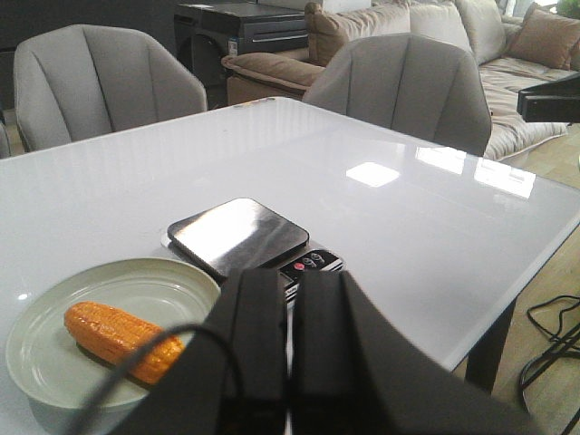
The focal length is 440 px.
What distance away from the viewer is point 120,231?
24.38 inches

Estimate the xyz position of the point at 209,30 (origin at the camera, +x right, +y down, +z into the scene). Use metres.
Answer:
(-0.403, -0.831, 2.222)

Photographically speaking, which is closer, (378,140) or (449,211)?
(449,211)

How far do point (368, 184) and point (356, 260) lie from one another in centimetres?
22.6

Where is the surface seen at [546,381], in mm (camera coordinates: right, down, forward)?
(819, 593, 1437)

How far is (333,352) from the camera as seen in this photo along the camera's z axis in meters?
0.08

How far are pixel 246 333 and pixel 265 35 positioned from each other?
2223mm

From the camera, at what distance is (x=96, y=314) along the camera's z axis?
1.358ft

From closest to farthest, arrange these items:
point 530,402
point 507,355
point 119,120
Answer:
1. point 119,120
2. point 530,402
3. point 507,355

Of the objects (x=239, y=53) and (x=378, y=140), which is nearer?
(x=378, y=140)

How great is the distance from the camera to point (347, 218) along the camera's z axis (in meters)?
0.67

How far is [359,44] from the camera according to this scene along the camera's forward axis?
1.20 metres

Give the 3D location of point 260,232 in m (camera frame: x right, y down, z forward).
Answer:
(-0.038, 0.044, 0.560)

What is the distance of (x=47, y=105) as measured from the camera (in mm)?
1075

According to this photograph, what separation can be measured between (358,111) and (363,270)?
2.546 feet

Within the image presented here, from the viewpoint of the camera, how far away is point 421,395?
65 mm

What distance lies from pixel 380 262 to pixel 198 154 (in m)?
0.44

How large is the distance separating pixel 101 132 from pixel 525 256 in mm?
1058

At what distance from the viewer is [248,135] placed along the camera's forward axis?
0.96m

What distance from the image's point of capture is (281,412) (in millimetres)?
72

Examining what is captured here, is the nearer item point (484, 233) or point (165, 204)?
point (484, 233)

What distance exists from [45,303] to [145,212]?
0.745ft

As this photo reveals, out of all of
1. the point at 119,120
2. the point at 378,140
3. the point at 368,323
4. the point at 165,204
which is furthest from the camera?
the point at 119,120
